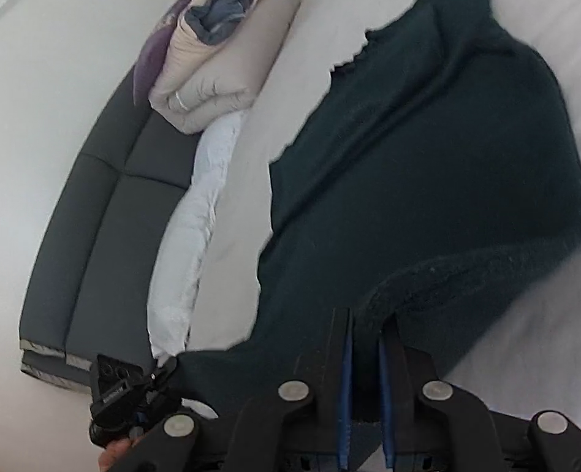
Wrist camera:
1. farther from camera: the spot at (371,164) or the spot at (556,385)?
spot at (371,164)
2. Is the spot at (212,199) nearer to the camera than the spot at (318,221), or the other way round?
spot at (318,221)
3. Tell me if the spot at (342,374) is nearer to the camera than 7 in.
Yes
4. Quick one: depth of the spot at (580,5) (inches)? Number only.
6.4
5. What's the camera depth reading for the spot at (380,38) (inches)? Number only.
17.3
